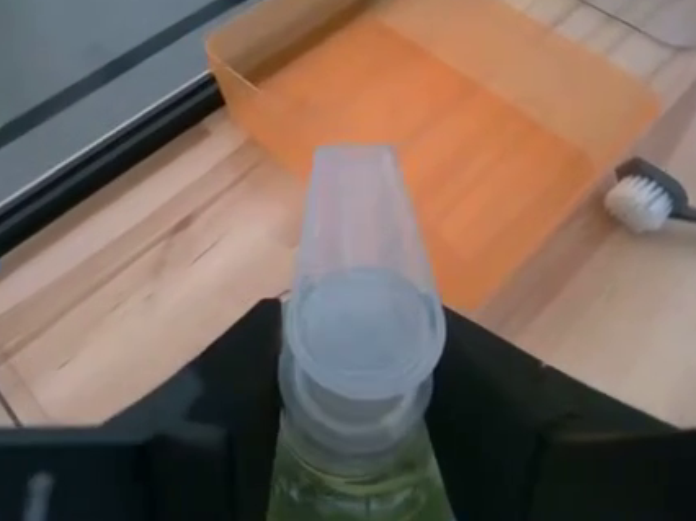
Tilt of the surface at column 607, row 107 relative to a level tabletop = 84 deg
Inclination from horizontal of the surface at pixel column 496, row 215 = 0 deg
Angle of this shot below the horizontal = 63 deg
